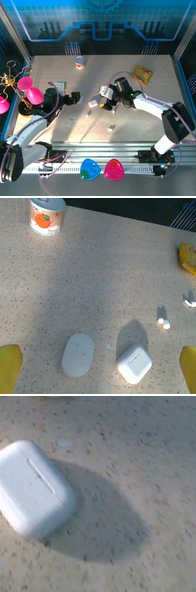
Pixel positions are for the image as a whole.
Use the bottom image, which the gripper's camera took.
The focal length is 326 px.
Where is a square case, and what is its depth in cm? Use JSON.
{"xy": [27, 486], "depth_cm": 19.3}
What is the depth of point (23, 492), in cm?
19.1
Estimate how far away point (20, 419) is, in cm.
23.3
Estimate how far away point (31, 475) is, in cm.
19.6
